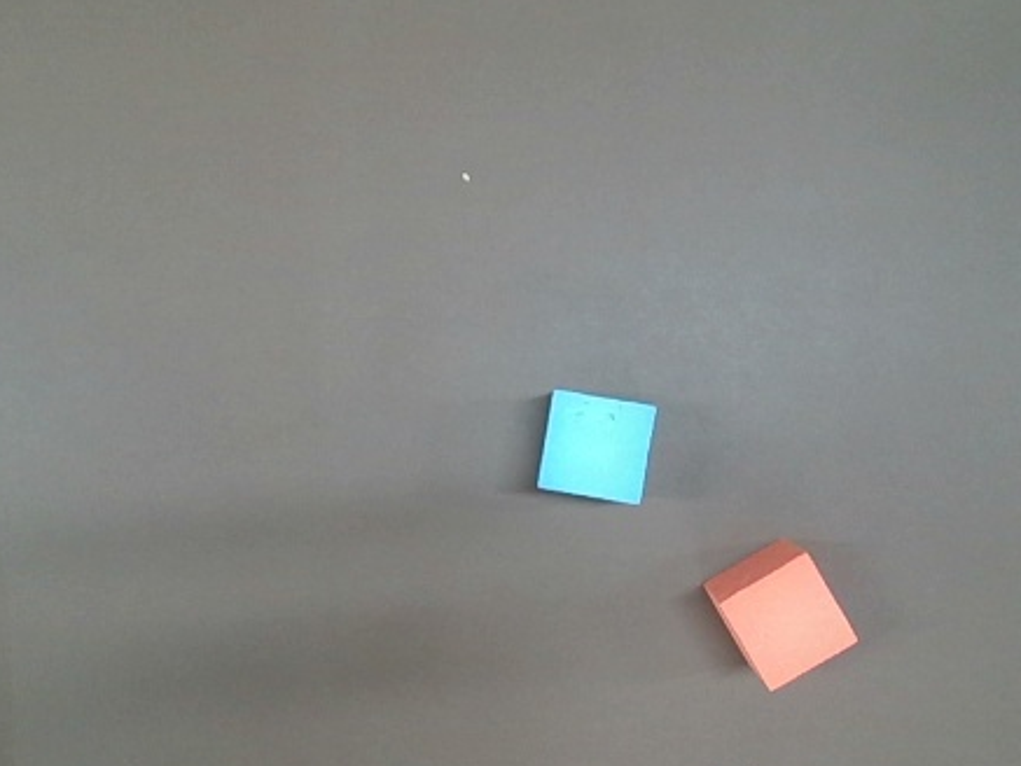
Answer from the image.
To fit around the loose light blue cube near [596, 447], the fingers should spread 6.3 centimeters.
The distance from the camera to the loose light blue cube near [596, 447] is 53.1 centimeters.
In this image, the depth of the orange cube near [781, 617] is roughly 53.2 centimeters.
